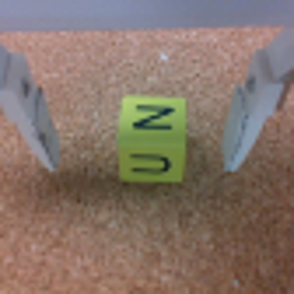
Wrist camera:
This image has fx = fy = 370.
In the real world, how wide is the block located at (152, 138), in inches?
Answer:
~1.3 inches
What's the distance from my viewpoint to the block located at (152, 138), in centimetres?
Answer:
~18.1 centimetres
